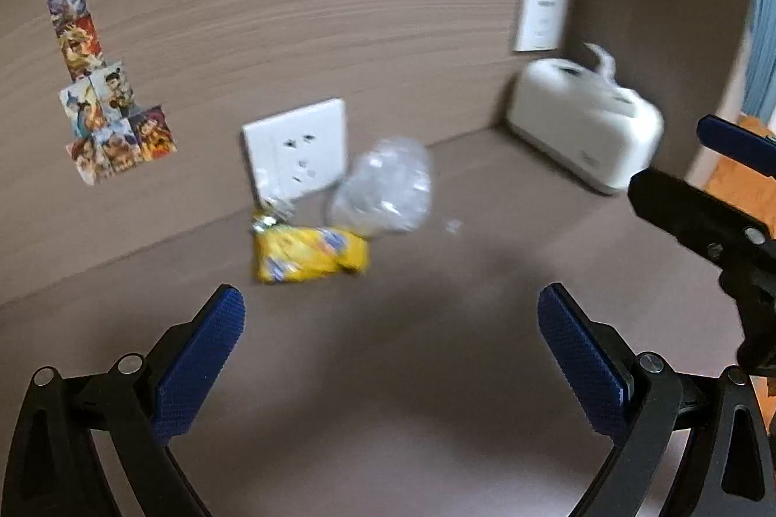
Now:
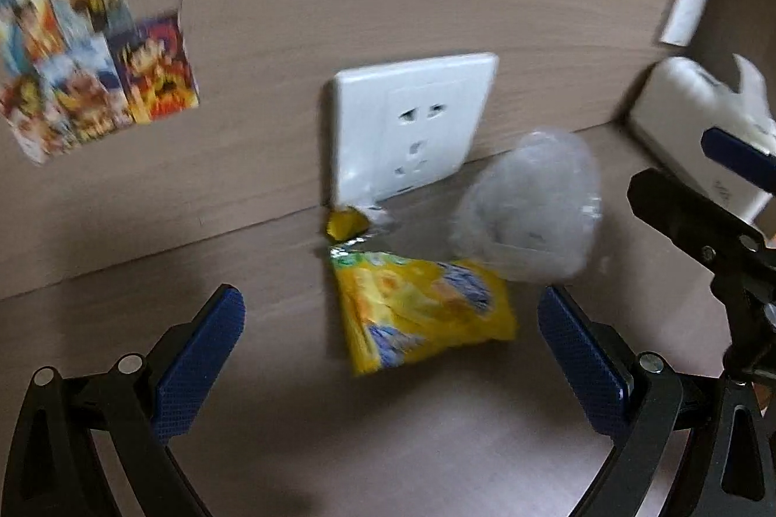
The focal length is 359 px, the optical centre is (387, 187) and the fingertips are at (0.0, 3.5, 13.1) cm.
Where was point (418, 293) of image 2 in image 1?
[302, 245]
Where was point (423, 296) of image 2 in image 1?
[305, 246]
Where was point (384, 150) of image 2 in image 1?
[281, 167]
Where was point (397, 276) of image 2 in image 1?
[291, 237]
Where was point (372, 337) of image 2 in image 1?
[269, 264]
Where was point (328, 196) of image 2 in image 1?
[257, 199]
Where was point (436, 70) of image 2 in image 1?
[302, 115]
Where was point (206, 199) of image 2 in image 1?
[185, 204]
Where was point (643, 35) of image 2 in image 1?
[497, 50]
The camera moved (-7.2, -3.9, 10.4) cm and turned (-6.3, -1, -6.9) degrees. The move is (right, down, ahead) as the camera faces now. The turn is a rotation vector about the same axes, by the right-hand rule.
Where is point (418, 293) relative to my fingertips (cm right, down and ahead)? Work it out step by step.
Same point in image 1: (302, 245)
Lens distortion: small
Without the rotation = (302, 245) rotated by (6.3, 1, 6.9) degrees = (305, 195)
Disparity in x = 305 - 418 = -113 px
Pixels from centre = 305 - 387 = -82 px
Depth = (focal length * move right - pixels from centre * move ahead) / disparity = (359 * (-7.2) - (-82) * 10.4) / (-113) = (-2584.8 - (-852.8)) / (-113) = -1732 / (-113) = 15.3 cm
Right of the camera: about 1.3 cm
Down from the camera: about 4.7 cm
From the fingertips = (right, down, depth) - fingertips = (1.3, 4.7, 15.3) - (0.0, 3.5, 13.1) = (1.3, 1.2, 2.2) cm
Is that point where the fingertips would close? no
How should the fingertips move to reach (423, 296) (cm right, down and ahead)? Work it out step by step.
Same point in image 1: (305, 246)
Lens distortion: small
Without the rotation = (305, 246) rotated by (6.3, 1, 6.9) degrees = (308, 196)
Disparity in x = 308 - 423 = -115 px
Pixels from centre = 308 - 387 = -79 px
Depth = (focal length * move right - pixels from centre * move ahead) / disparity = (359 * (-7.2) - (-79) * 10.4) / (-115) = (-2584.8 - (-821.6)) / (-115) = -1763.2 / (-115) = 15.3 cm
Right of the camera: about 1.6 cm
Down from the camera: about 4.8 cm
From the fingertips = (right, down, depth) - fingertips = (1.6, 4.8, 15.3) - (0.0, 3.5, 13.1) = (1.6, 1.3, 2.2) cm
Is that point where the fingertips would close? no
